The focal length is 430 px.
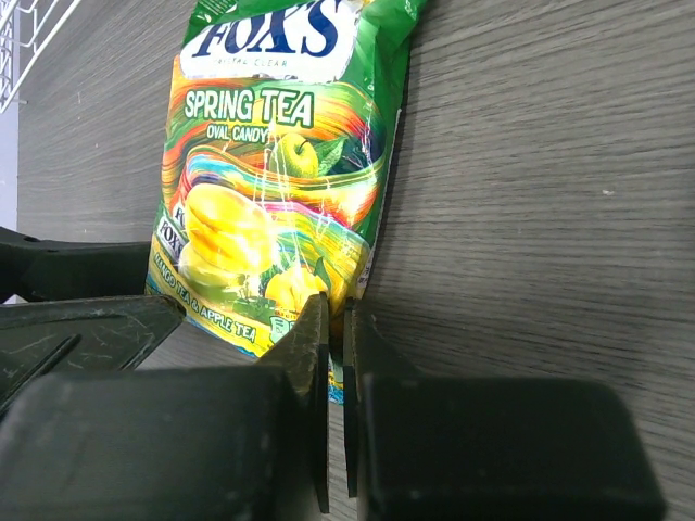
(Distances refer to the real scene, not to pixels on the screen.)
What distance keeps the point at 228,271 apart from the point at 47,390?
0.440 feet

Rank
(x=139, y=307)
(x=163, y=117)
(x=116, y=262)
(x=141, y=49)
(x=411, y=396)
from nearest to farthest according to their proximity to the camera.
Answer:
1. (x=411, y=396)
2. (x=139, y=307)
3. (x=116, y=262)
4. (x=163, y=117)
5. (x=141, y=49)

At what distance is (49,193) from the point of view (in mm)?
429

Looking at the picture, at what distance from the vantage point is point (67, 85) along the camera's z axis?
0.389m

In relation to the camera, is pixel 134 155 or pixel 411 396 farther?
pixel 134 155

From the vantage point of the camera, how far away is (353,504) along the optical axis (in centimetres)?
15.4

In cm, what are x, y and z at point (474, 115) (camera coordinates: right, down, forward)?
(3.7, -4.2, 12.5)

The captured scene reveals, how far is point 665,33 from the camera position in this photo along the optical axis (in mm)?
94

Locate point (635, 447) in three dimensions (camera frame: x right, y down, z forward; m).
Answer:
(0.021, 0.014, 0.031)

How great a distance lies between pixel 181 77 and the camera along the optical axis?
0.576ft

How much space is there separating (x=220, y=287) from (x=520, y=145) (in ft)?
0.390

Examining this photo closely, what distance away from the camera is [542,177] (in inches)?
4.39

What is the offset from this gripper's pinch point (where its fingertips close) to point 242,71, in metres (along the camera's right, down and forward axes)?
(-0.036, -0.087, 0.005)

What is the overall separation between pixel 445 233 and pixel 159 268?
13.2 cm

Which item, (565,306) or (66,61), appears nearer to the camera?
(565,306)

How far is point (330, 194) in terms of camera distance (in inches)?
5.41

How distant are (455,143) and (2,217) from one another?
0.662 m

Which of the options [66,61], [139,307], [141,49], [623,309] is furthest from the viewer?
[66,61]

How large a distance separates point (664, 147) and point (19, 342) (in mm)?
200

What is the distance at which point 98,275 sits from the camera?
0.215 metres

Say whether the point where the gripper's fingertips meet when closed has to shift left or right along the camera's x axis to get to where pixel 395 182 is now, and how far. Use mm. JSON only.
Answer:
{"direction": "right", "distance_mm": 18}

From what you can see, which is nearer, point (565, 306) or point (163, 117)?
point (565, 306)

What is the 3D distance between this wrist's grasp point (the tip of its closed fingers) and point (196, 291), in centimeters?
6.7

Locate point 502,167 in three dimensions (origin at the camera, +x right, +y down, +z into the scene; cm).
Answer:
(4.3, -2.6, 11.9)

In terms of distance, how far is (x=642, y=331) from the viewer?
3.79 inches

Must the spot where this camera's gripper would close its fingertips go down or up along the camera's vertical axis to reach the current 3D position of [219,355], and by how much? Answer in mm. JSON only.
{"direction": "down", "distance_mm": 30}

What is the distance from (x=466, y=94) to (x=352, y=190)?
44mm
